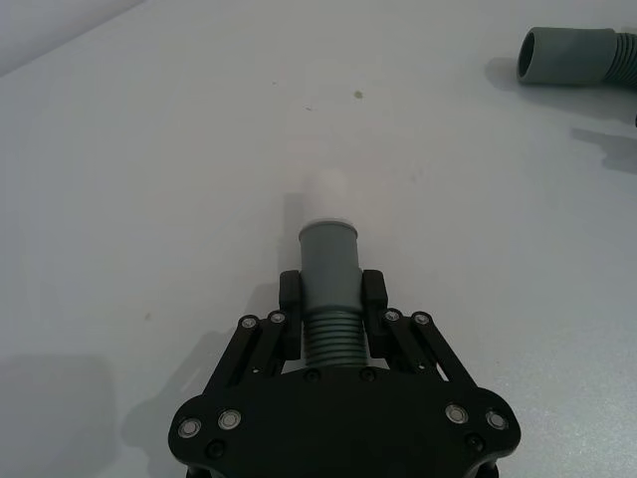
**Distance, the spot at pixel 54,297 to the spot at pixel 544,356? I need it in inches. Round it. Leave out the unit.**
8

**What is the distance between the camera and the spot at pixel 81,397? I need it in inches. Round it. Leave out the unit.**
6

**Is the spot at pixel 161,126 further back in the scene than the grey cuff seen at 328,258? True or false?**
true

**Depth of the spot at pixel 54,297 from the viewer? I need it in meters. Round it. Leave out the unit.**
0.16

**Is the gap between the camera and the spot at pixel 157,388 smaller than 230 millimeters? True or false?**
true

